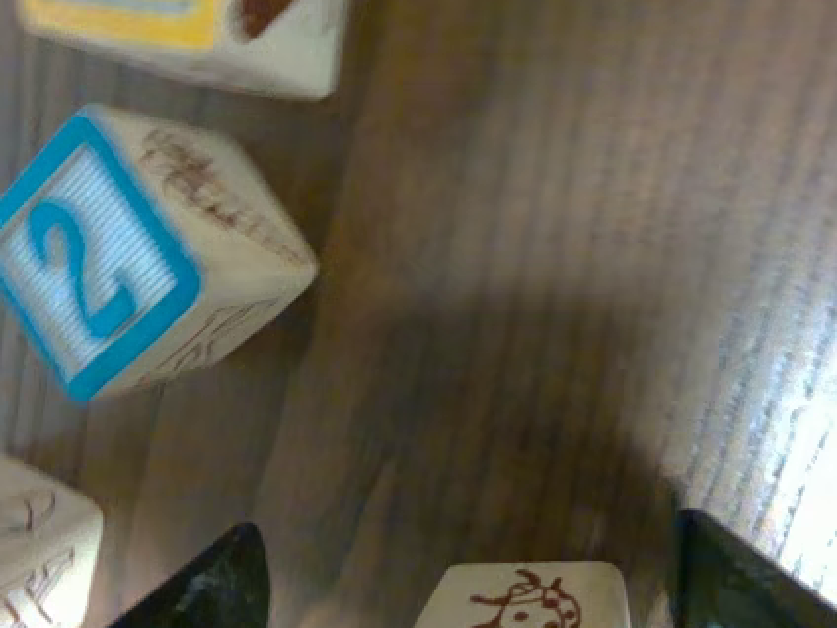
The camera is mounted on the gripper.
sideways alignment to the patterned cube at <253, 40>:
Left 2.7 centimeters
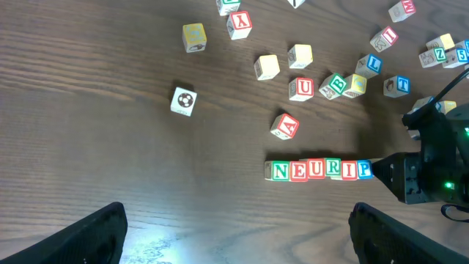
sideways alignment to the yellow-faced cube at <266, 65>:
Right 4.7 centimeters
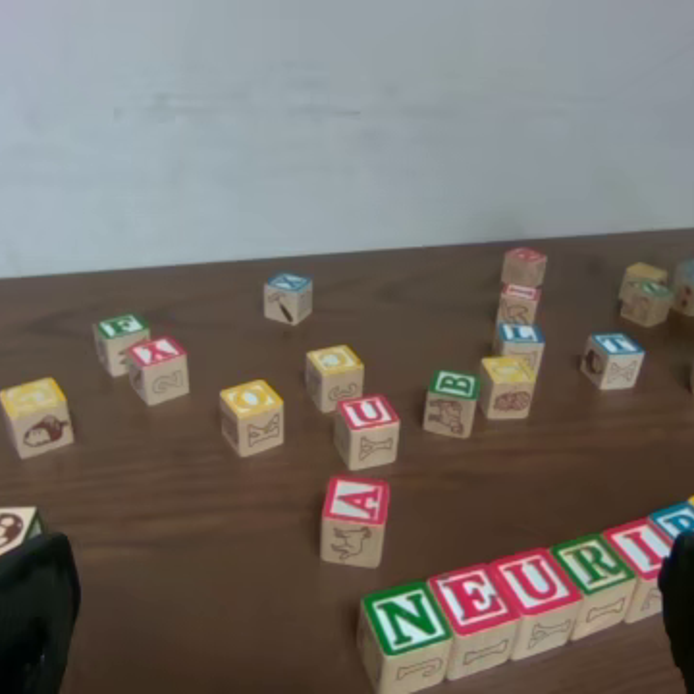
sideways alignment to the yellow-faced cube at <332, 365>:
Left 2.1 centimeters
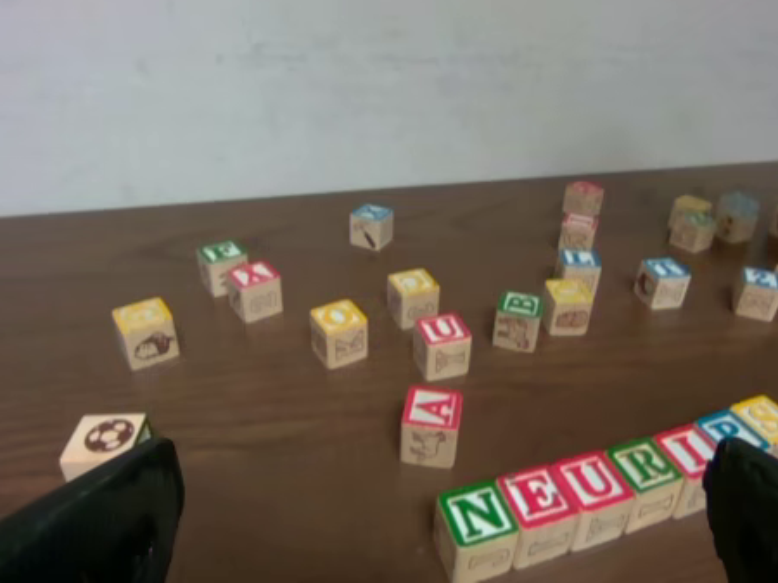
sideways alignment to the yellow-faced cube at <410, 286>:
Left 2.1 centimeters
